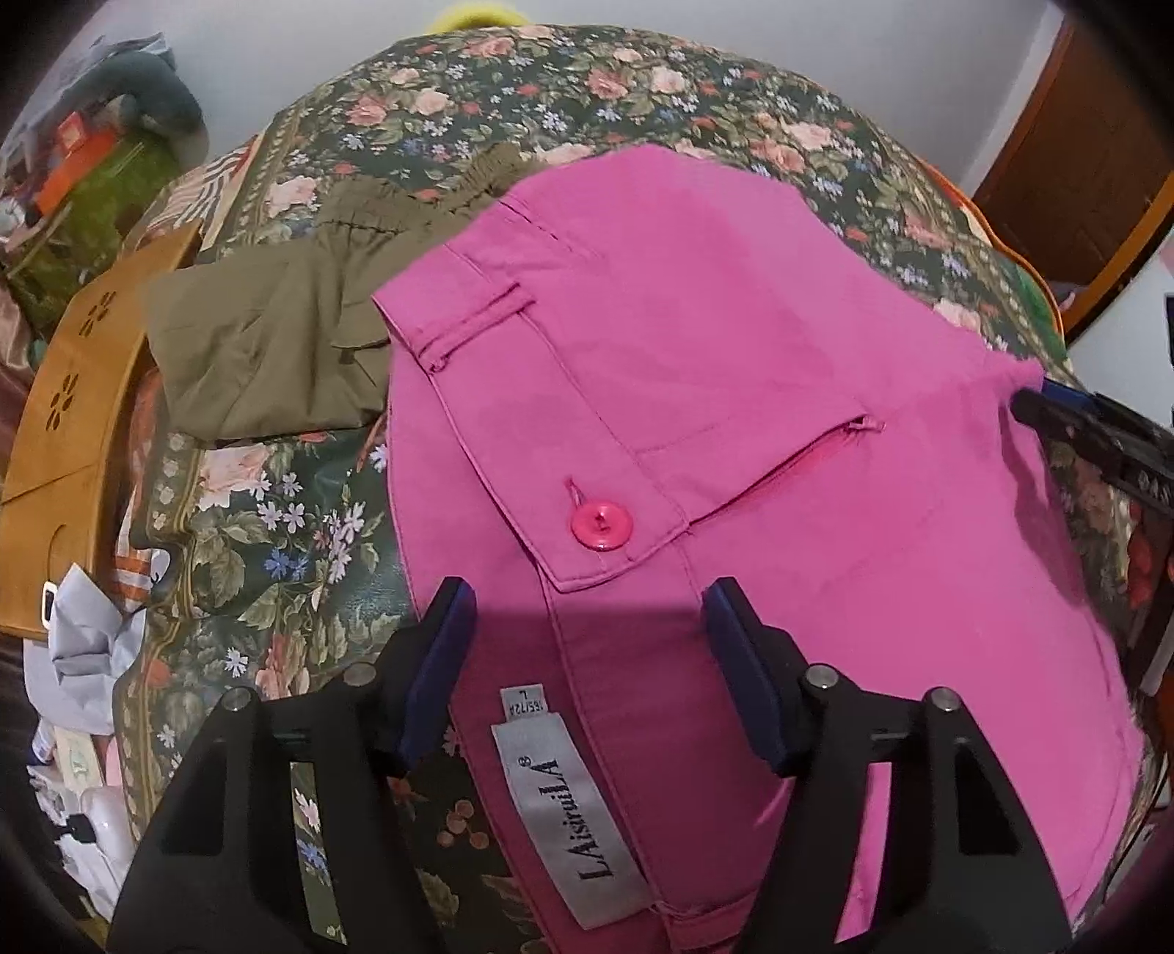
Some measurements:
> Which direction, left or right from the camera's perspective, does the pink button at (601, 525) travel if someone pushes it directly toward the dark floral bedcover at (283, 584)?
left
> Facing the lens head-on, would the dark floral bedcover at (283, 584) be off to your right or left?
right
